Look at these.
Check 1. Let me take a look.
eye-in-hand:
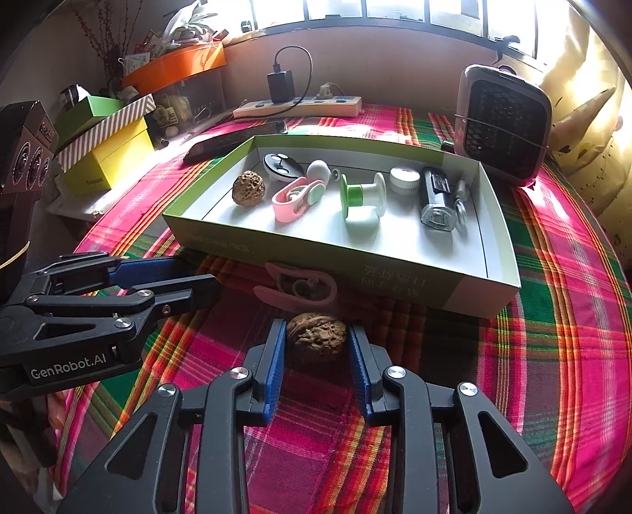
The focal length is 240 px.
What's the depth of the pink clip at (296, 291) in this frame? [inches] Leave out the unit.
5.3
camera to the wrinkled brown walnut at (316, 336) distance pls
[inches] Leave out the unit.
4.1
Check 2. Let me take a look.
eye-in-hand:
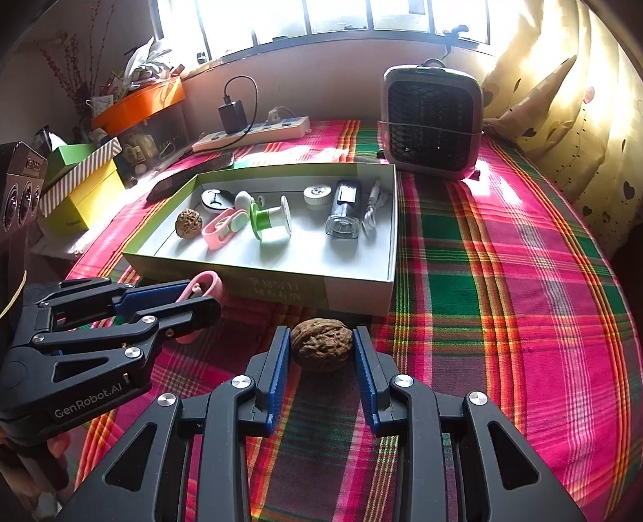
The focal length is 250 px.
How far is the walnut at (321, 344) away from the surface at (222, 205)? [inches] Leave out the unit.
8.1
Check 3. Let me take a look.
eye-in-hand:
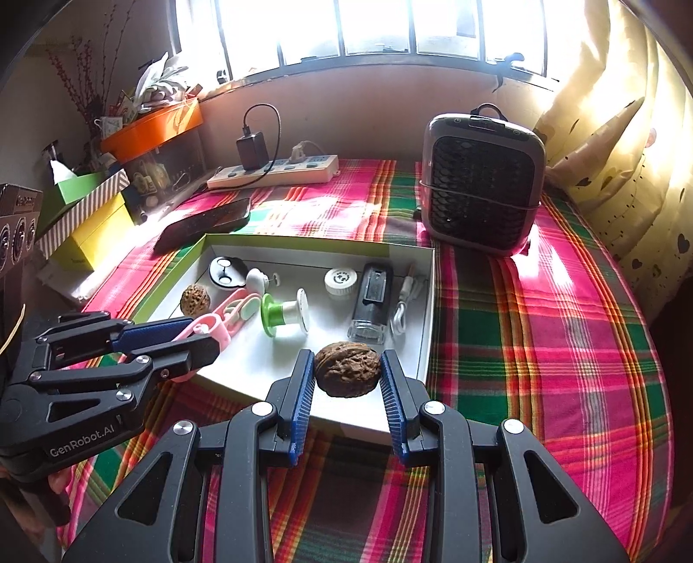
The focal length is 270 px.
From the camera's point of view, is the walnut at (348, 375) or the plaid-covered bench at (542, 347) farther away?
plaid-covered bench
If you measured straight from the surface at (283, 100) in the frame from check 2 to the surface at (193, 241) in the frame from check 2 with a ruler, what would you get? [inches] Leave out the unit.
18.5
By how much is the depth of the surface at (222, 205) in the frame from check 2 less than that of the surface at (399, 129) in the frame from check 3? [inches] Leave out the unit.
8.0
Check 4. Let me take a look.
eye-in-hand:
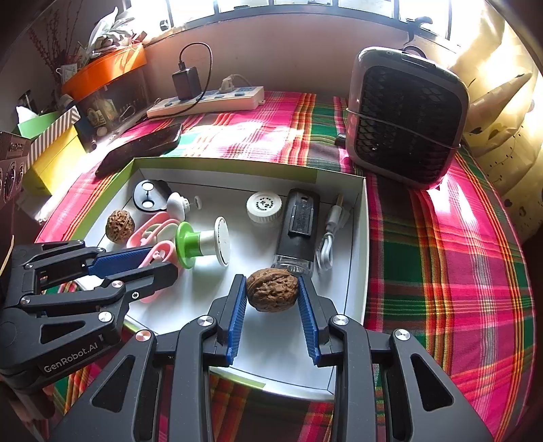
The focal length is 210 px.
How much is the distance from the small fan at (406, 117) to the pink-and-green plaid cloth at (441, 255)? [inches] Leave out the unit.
4.8
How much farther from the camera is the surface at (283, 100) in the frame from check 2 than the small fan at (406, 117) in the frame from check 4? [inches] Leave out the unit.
15.2
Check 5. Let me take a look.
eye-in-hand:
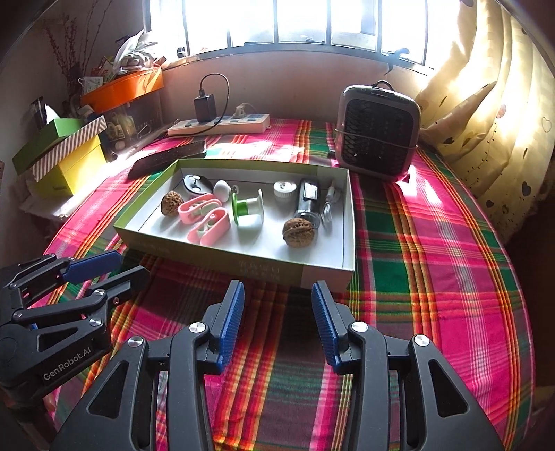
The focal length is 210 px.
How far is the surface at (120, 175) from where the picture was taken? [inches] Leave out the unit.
13.6
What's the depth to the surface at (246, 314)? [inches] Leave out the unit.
6.3
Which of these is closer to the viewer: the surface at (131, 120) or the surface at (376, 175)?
surface at (376, 175)
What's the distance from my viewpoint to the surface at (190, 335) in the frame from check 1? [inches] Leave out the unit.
5.3
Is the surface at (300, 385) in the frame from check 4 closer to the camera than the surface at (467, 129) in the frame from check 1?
yes
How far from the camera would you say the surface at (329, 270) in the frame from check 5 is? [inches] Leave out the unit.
5.8
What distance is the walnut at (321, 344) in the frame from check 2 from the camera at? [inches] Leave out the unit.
4.1
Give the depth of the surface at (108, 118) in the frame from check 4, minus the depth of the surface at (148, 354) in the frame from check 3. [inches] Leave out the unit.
10.5
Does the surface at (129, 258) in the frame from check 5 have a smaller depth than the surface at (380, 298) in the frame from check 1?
no
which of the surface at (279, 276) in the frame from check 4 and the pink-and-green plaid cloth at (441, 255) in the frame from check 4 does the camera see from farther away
pink-and-green plaid cloth at (441, 255) in the frame from check 4
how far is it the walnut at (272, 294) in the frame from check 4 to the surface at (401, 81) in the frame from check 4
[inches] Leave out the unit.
7.4
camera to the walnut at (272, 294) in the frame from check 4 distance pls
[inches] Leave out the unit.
4.1
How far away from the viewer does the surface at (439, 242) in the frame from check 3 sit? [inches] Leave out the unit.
10.4
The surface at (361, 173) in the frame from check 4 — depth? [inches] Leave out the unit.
7.8
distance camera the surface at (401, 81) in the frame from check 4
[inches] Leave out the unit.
4.4
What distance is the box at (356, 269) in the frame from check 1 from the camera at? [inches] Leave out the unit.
4.9
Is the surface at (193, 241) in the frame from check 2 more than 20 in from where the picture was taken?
no
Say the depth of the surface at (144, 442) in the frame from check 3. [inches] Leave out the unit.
5.5
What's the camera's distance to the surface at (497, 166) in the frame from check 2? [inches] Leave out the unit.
11.5
